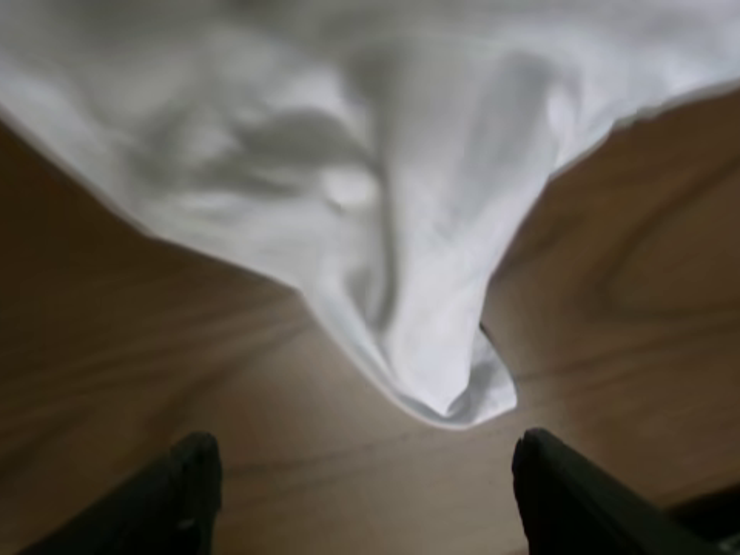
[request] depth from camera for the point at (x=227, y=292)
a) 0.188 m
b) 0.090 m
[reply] a
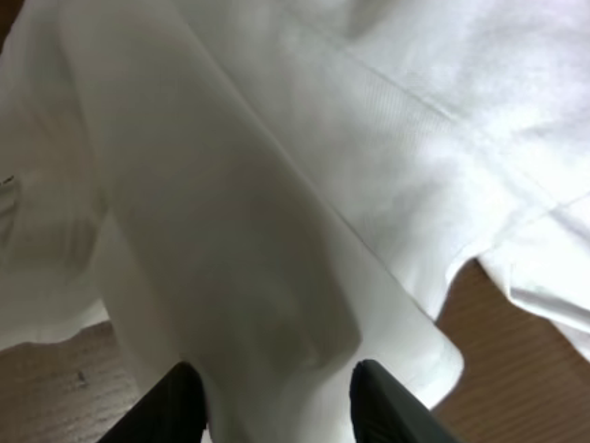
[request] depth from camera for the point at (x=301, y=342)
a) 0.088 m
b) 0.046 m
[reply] a
